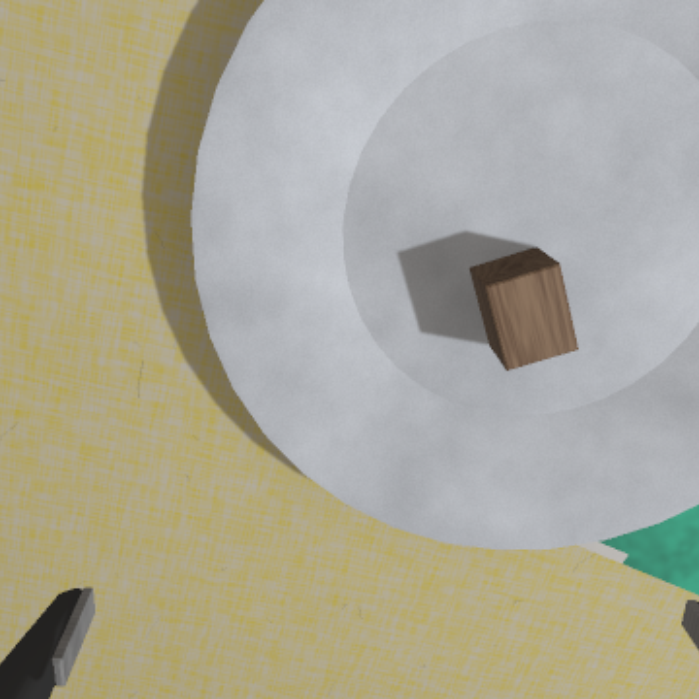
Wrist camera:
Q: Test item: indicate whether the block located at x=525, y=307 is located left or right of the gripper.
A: Right.
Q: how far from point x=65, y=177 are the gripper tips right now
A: 22.9 cm.
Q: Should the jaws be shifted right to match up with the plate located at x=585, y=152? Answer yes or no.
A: Yes.
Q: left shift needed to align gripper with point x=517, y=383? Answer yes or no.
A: No.
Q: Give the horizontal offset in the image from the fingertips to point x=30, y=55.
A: Left 11.7 cm.
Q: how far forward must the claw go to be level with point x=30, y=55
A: 19.7 cm.
